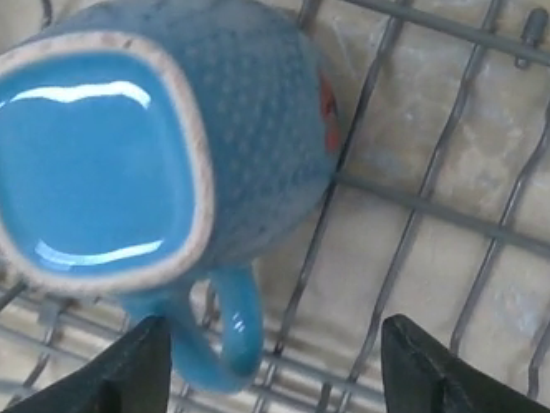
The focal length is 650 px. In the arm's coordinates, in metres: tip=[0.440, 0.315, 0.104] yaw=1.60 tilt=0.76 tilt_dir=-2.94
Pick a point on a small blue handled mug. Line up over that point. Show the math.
Small blue handled mug: pixel (153, 140)
Going straight down, the gripper lands at: (316, 269)
Offset right in the image ≈ -0.017 m
Offset up in the image ≈ 0.042 m
Image right, in the arm's axes = (cos(yaw), sin(yaw)) = (cos(1.60), sin(1.60)) = (-0.029, 1.000)
Image up, in the arm's axes = (-sin(yaw), cos(yaw)) = (-1.000, -0.029)
Move = offset right × image right + offset up × image up = -0.017 × (-0.029, 1.000) + 0.042 × (-1.000, -0.029) = (-0.042, -0.018) m
New position = tip + move = (0.440, 0.315) + (-0.042, -0.018) = (0.398, 0.297) m
Distance to move = √((-0.042)² + (-0.018)²) = 0.046 m
Already lined up (within 0.02 m)? 0.046 ≥ 0.02, so no
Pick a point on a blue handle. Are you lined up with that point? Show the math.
Blue handle: pixel (226, 372)
Going straight down, the gripper lands at: (316, 269)
Offset right in the image ≈ -0.018 m
Offset up in the image ≈ -0.019 m
Image right, in the arm's axes = (cos(yaw), sin(yaw)) = (cos(1.60), sin(1.60)) = (-0.029, 1.000)
Image up, in the arm's axes = (-sin(yaw), cos(yaw)) = (-1.000, -0.029)
Move = offset right × image right + offset up × image up = -0.018 × (-0.029, 1.000) + (-0.019) × (-1.000, -0.029) = (0.020, -0.017) m
New position = tip + move = (0.440, 0.315) + (0.020, -0.017) = (0.460, 0.298) m
Distance to move = √(0.020² + (-0.017)²) = 0.026 m
Lined up (within 0.02 m)? 0.026 ≥ 0.02, so no
